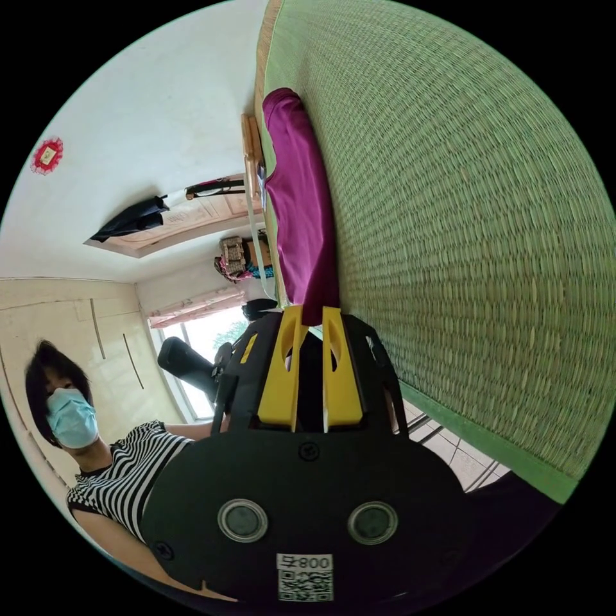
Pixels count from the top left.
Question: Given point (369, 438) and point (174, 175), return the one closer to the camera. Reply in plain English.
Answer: Pretty sure it's point (369, 438).

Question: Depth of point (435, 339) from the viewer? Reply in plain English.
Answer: Point (435, 339) sits about 3.3 inches away.

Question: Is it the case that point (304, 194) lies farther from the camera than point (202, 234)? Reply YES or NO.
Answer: NO

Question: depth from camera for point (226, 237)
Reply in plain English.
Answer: I'd estimate 94.2 inches.

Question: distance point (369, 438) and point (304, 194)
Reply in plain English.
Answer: Roughly 11.9 inches.

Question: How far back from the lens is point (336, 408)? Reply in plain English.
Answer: The camera is 2.5 inches from point (336, 408).

